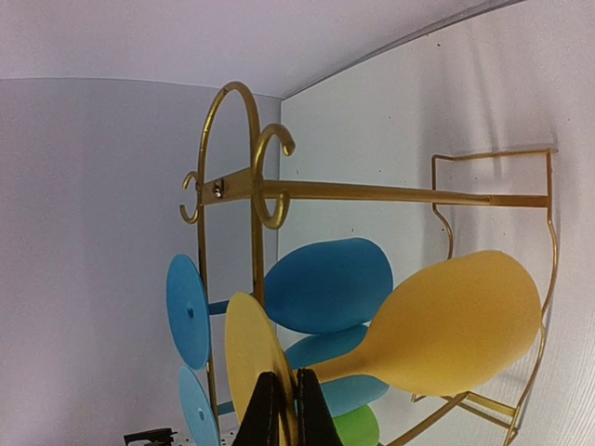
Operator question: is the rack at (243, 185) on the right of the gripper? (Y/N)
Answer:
N
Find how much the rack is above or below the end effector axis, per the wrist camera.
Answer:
0.041 metres up relative to the gripper axis.
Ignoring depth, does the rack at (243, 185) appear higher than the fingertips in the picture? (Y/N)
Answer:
Y.
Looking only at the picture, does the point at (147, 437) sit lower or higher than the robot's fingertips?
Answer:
The point at (147, 437) is lower in the picture.
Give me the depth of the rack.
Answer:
Roughly 0.140 metres.
